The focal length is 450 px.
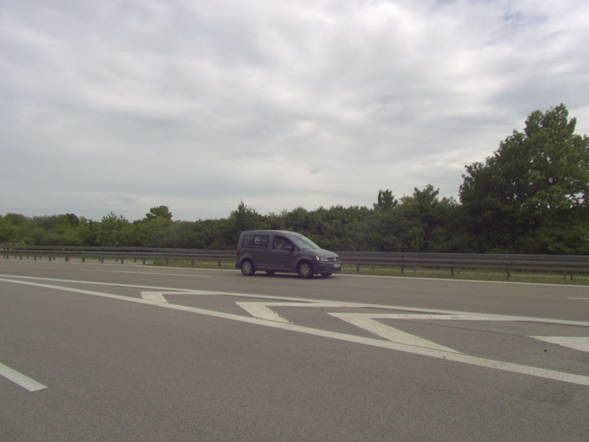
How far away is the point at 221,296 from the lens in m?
11.2

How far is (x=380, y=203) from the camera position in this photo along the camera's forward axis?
44.1 meters

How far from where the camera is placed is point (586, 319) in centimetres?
767

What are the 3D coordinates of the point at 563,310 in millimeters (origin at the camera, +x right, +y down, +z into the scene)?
(5169, 1669, 8537)

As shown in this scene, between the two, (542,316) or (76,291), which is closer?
(542,316)

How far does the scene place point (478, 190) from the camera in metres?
35.9

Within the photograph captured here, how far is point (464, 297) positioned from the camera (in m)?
10.9

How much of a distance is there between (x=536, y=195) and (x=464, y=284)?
22284 millimetres

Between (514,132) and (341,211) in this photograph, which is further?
(341,211)

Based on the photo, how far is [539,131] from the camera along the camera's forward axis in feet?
107

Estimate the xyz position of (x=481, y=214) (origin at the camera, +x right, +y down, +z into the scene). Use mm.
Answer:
(14523, -496, 34894)

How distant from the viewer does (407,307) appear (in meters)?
9.26

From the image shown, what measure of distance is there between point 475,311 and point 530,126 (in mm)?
31692

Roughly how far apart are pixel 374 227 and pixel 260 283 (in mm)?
27559

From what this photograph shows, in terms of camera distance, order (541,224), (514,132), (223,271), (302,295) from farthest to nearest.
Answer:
(514,132) > (541,224) > (223,271) > (302,295)

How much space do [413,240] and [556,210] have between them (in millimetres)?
11219

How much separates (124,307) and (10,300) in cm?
350

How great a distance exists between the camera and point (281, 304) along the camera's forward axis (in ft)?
32.2

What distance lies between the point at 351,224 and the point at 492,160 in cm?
1342

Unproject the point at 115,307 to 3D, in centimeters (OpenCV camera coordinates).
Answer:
(-380, 180, 961)

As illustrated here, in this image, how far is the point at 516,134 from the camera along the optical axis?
121 ft

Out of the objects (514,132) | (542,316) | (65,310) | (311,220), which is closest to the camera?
(542,316)

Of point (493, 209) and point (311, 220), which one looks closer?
point (493, 209)
